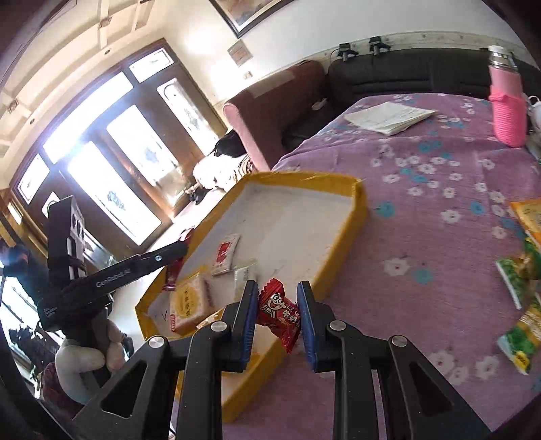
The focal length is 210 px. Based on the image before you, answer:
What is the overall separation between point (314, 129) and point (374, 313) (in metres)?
1.322

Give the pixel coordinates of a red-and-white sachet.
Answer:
[226,254]

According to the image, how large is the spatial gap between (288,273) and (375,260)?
0.327ft

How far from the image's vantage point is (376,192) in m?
0.262

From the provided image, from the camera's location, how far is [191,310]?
23.5cm

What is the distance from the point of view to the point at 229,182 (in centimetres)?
202.9

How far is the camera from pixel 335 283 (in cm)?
20.6

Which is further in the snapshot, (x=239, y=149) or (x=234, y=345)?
(x=239, y=149)

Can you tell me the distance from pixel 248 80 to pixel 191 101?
111.8cm

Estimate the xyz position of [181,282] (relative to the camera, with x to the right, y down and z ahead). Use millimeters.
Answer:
(-144, 76, 286)

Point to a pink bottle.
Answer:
[509,105]

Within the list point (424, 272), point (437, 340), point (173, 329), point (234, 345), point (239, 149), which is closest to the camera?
point (234, 345)

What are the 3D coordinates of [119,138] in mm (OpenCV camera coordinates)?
(-2164, -1295, 2034)

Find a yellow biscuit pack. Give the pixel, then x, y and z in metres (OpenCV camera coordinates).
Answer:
(191, 303), at (-0.111, 0.092, 0.245)

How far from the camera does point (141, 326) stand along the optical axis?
230mm

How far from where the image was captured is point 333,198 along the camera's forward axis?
0.278 m

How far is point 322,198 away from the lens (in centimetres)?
29.1

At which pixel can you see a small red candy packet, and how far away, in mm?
[279,313], 103 mm

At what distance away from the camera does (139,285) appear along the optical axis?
6.959 ft

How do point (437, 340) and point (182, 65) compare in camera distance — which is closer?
point (437, 340)

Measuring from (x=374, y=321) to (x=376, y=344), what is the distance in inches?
4.42
